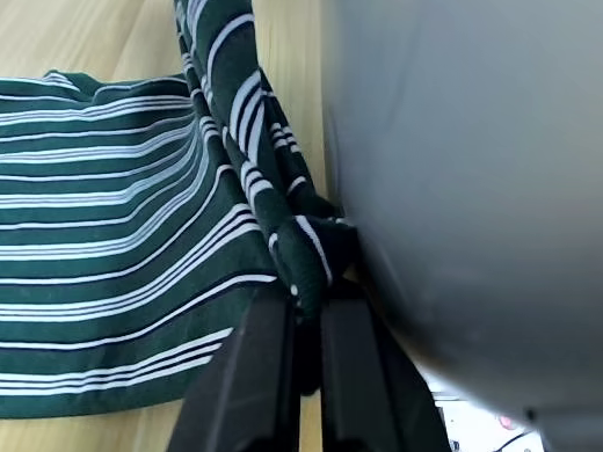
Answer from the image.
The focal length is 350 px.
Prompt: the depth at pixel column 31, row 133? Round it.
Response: About 24 cm

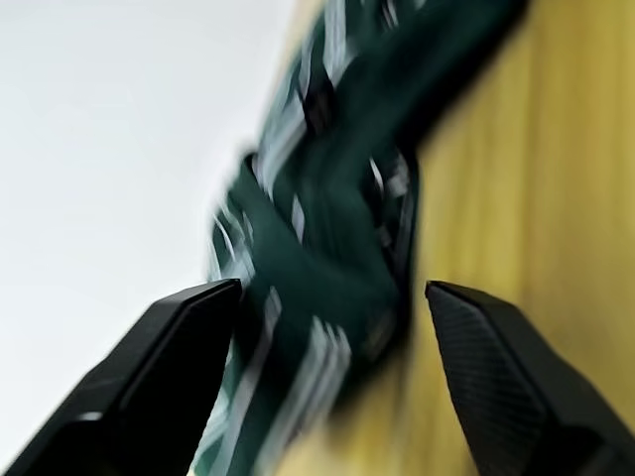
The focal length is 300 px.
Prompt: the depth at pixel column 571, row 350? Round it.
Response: About 8 cm

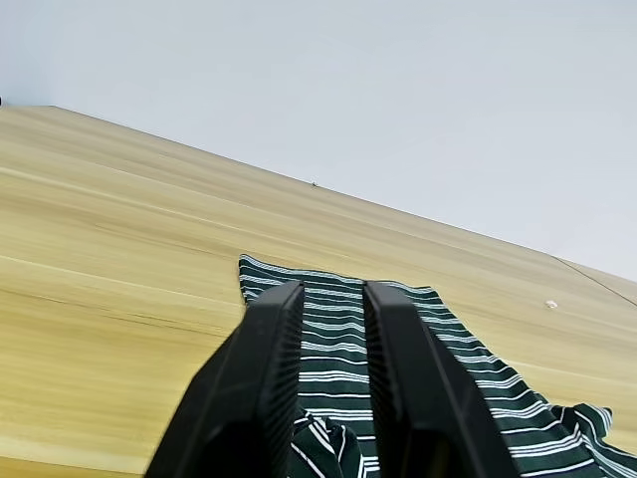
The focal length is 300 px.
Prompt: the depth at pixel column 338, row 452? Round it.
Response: About 20 cm

